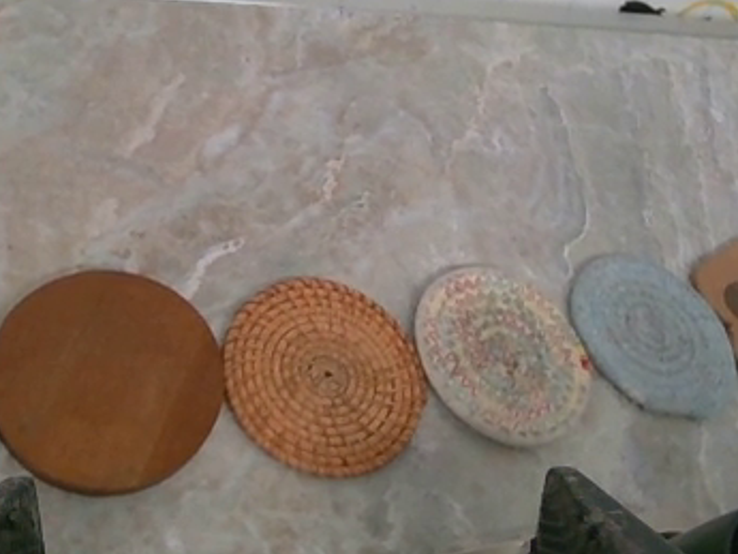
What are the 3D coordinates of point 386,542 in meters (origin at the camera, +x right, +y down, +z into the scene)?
(0.007, 0.123, 0.400)

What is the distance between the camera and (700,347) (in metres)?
0.530

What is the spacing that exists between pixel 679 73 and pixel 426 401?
403mm

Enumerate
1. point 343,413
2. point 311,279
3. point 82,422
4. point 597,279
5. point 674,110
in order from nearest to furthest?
point 82,422 → point 343,413 → point 311,279 → point 597,279 → point 674,110

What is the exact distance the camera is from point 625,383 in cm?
49.6

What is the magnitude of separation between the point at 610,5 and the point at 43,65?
1.645ft

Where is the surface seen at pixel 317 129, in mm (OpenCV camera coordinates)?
(-33, -93, 524)

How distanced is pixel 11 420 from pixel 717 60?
2.078 feet

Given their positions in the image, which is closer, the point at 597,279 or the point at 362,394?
the point at 362,394

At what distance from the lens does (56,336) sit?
1.244 feet

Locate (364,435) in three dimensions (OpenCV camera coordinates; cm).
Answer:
(-0.3, 7.7, 41.9)

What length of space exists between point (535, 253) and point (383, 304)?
4.63 inches

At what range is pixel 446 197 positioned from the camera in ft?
1.743

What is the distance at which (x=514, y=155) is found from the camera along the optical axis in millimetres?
575

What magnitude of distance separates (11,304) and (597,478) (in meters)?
0.314

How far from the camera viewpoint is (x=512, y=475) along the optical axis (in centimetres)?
44.4

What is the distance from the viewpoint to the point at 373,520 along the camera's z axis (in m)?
0.404

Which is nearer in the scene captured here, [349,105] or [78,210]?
[78,210]

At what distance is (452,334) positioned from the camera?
467 mm

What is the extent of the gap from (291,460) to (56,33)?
0.971ft

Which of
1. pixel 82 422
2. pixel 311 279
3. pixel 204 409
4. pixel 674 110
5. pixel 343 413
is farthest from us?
pixel 674 110

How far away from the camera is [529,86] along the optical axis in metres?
0.621

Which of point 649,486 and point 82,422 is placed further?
point 649,486
